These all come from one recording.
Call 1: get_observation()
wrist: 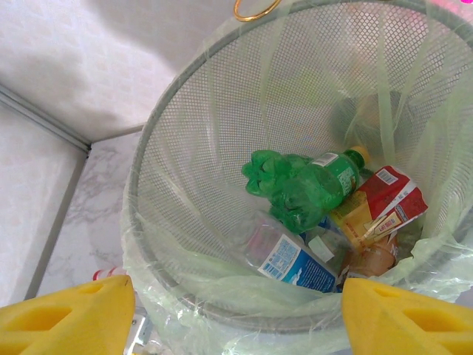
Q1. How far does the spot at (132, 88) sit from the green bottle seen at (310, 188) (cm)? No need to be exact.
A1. 52

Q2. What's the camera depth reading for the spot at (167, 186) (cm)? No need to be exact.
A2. 28

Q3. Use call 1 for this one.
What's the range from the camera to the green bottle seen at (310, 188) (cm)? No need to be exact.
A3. 32

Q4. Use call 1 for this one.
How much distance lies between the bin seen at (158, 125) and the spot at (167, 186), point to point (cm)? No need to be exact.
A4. 6

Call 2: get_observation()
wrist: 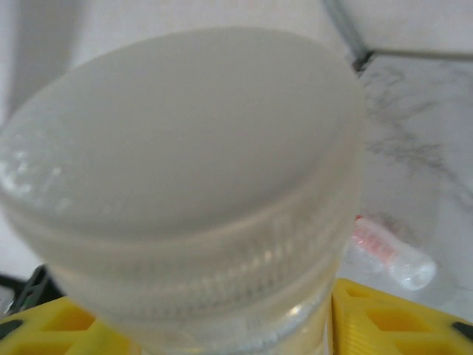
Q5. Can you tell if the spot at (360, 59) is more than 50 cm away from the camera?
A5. yes

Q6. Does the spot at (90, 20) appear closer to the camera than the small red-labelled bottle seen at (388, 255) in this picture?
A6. no

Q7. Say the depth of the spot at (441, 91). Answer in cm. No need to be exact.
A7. 56

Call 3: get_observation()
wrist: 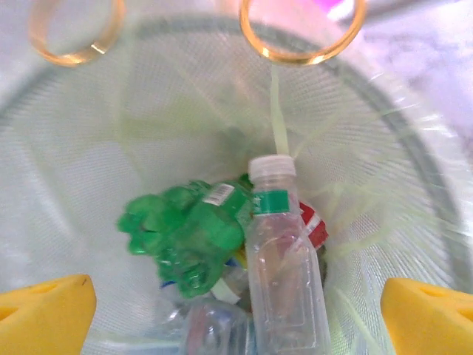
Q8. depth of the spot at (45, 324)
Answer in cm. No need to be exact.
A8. 7

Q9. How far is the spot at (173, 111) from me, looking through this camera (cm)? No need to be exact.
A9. 24

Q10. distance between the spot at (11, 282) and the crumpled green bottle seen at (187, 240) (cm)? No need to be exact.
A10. 13

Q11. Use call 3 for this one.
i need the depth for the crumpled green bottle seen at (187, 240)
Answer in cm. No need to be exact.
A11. 26

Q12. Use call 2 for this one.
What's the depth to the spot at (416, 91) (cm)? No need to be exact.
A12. 60

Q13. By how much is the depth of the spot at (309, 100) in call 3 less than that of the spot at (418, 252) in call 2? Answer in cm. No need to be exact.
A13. 24

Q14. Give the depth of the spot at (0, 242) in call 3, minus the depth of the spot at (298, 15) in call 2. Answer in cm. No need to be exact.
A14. -50

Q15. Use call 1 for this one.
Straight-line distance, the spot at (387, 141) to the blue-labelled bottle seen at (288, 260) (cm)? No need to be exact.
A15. 18

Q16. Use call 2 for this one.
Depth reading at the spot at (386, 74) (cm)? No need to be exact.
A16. 68

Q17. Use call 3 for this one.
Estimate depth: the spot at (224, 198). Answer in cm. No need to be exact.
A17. 28

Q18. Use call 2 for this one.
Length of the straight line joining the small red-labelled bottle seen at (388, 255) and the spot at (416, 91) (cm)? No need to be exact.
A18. 37

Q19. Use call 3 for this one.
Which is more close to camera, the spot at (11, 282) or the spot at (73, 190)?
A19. spot at (11, 282)

